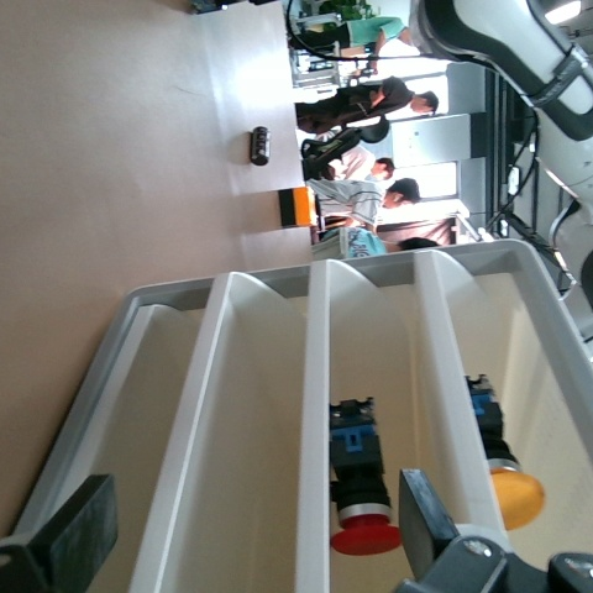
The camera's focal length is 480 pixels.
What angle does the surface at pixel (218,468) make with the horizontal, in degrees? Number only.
5
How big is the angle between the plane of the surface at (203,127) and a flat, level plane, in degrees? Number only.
0
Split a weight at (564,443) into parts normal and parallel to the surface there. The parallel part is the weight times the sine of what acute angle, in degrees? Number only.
18
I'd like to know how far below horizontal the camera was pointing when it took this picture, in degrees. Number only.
10
